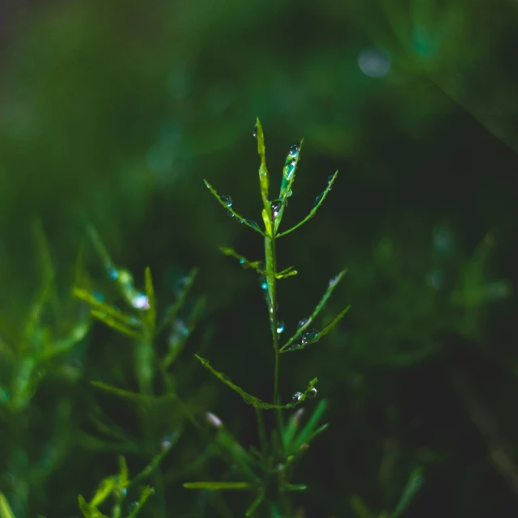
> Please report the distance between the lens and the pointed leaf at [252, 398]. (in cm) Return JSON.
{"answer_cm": 12.8}
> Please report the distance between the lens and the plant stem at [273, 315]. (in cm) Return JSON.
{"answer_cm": 13.0}
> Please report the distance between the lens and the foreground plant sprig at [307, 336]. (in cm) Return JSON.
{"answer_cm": 14.1}
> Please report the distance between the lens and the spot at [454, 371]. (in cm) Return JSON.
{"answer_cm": 20.0}
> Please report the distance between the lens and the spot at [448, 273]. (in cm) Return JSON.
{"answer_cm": 20.8}
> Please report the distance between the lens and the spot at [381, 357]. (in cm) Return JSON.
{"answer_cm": 18.7}
